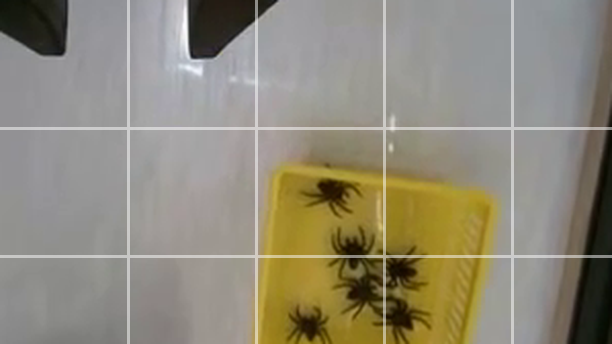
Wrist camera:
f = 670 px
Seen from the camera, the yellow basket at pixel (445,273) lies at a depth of sixteen inches.
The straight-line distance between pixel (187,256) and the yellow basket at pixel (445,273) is six inches.
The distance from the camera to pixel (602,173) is sixteen inches.
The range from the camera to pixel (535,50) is fifteen inches.
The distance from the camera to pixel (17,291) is eighteen inches.
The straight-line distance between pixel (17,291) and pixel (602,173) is fifteen inches.
